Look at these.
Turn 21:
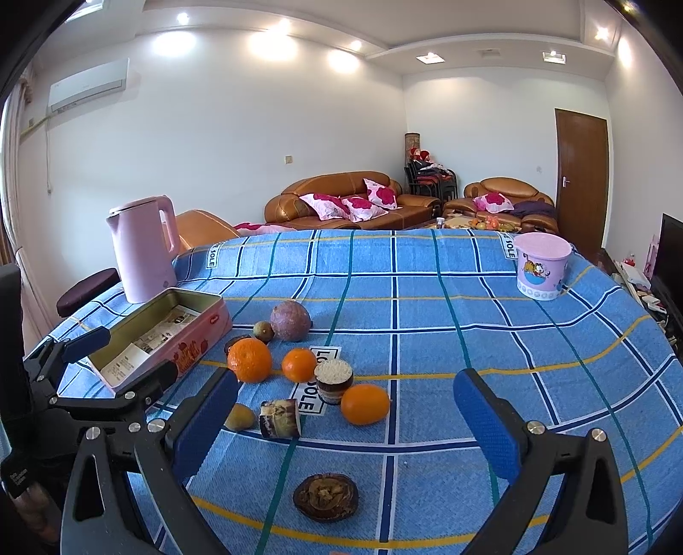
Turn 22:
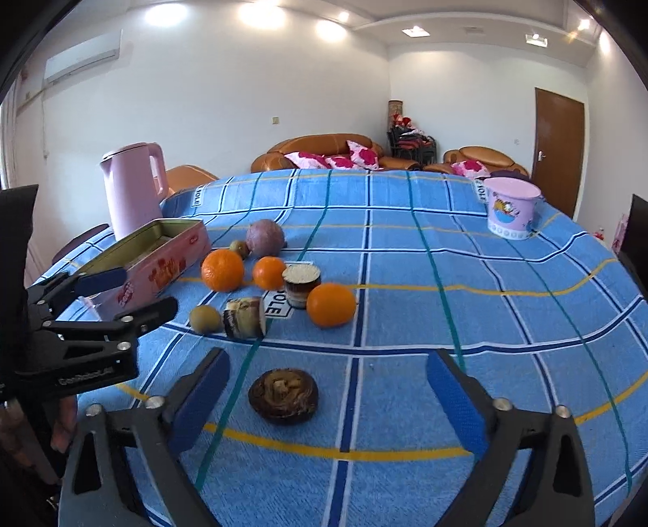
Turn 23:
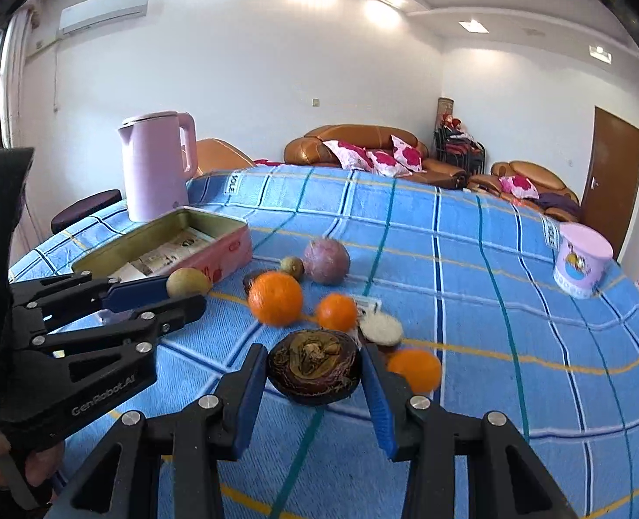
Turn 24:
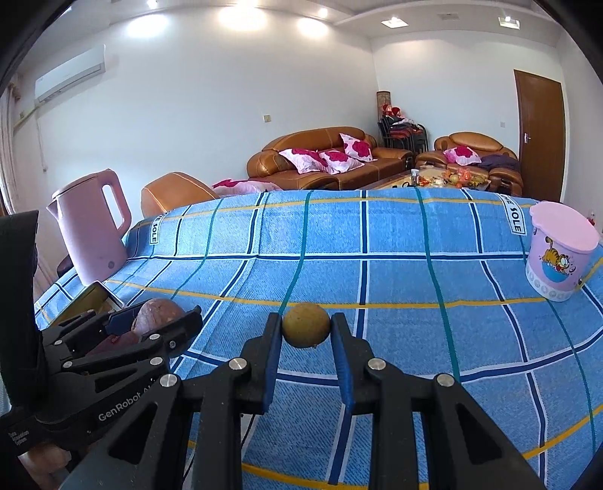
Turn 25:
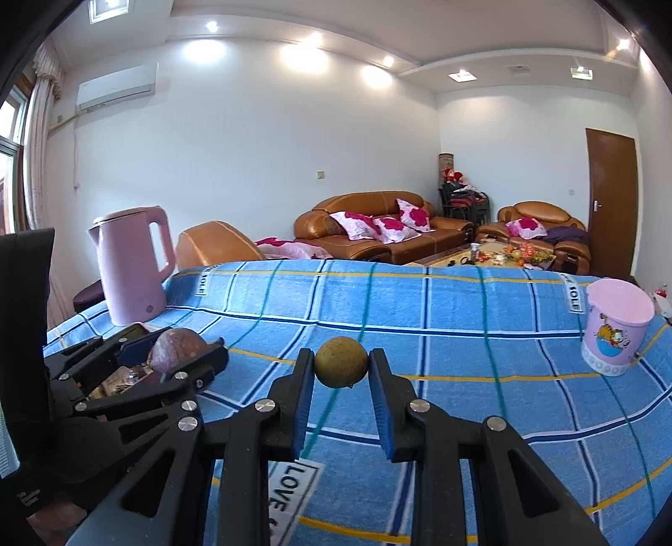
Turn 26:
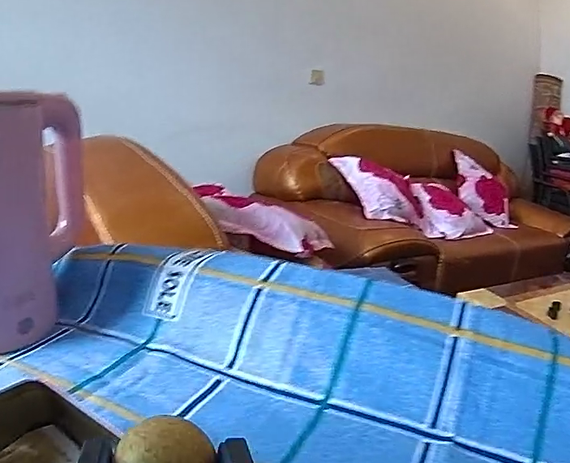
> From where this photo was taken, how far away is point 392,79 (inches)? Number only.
119.0
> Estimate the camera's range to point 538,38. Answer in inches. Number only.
152.4
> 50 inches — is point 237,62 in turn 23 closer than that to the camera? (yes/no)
no
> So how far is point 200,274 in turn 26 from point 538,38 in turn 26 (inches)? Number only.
181.9
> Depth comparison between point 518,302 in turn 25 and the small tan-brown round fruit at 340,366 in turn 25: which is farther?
point 518,302 in turn 25
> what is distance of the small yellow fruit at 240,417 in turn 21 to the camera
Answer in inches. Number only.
7.6
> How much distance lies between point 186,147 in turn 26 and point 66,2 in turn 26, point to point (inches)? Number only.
36.1
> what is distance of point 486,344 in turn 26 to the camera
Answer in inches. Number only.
13.1
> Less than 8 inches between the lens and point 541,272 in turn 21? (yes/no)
no
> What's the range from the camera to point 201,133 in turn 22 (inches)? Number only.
74.8
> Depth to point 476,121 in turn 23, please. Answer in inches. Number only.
128.3
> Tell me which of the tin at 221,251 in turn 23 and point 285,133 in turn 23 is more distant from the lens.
point 285,133 in turn 23
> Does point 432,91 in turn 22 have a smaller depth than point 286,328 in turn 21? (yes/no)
no
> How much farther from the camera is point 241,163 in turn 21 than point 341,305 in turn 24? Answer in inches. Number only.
78.8
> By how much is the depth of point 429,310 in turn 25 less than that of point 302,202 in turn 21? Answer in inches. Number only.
83.7
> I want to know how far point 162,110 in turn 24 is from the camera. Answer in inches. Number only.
61.5
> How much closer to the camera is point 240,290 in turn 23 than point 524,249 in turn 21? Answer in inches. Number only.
2.3
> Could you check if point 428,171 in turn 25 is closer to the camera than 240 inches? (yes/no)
yes
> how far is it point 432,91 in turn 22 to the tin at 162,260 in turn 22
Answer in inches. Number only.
181.5
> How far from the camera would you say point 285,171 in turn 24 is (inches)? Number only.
87.3
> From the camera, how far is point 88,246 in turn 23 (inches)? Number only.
14.0
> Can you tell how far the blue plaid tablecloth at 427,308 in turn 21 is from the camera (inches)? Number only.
13.8
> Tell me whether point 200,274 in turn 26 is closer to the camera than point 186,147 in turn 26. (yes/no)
yes
